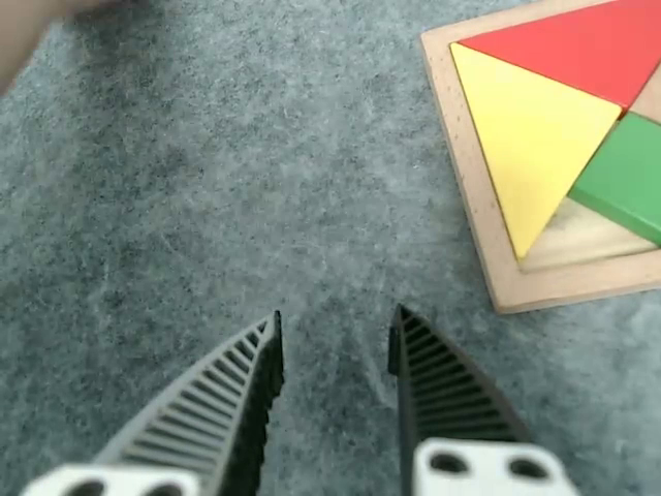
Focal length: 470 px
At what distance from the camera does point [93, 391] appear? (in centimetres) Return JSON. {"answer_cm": 17.3}
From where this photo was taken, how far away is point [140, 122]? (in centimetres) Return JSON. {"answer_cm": 19.9}
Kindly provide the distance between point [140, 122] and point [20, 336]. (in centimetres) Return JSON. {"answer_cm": 9.8}
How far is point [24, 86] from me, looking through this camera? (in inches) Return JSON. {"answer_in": 8.4}
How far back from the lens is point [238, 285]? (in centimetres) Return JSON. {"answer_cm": 17.3}
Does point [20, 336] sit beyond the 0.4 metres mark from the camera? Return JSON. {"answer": false}
